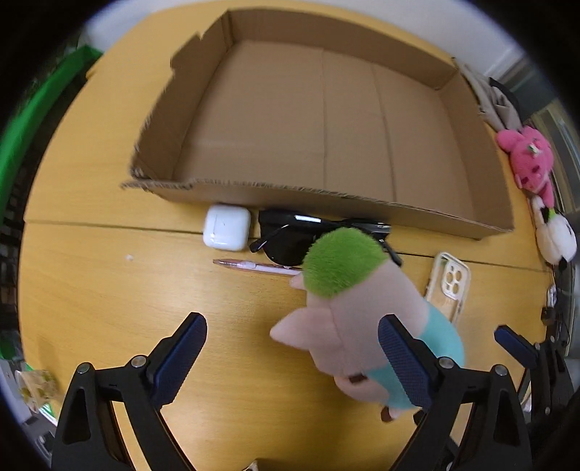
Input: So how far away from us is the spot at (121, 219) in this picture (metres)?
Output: 0.203 m
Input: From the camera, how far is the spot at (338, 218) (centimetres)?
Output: 21.8 cm
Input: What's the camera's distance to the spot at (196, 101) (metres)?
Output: 0.218 m
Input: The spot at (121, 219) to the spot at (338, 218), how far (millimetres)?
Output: 244 mm
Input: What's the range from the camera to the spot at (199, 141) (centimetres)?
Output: 22.1 cm
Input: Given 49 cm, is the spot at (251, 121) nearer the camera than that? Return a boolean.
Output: true
